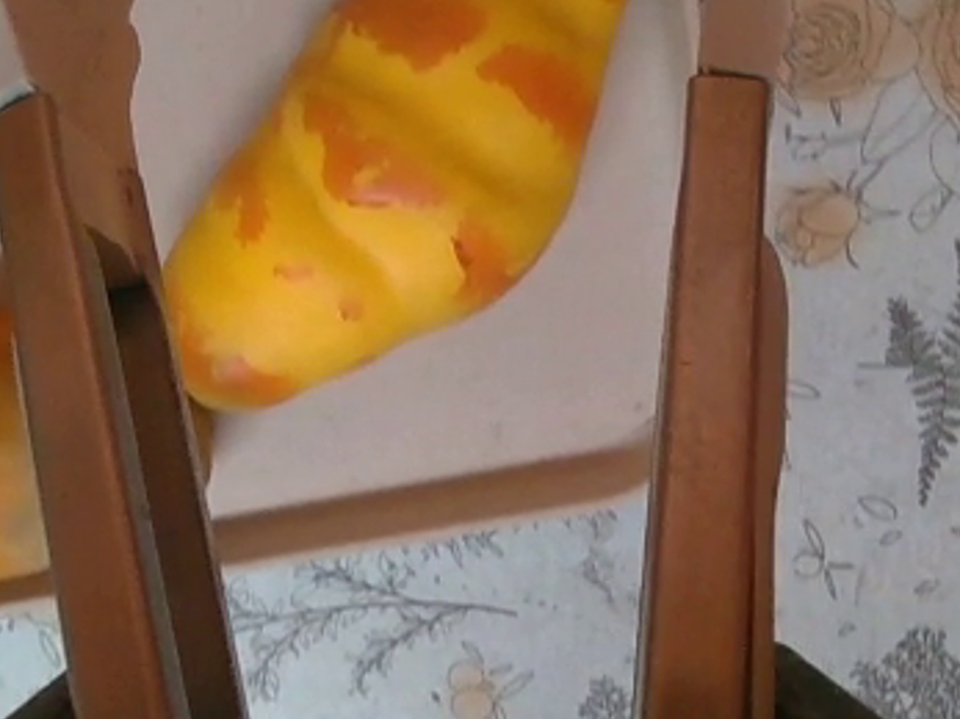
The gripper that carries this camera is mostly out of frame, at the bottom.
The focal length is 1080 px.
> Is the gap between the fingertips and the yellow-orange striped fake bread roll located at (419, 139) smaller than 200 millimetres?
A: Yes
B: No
A
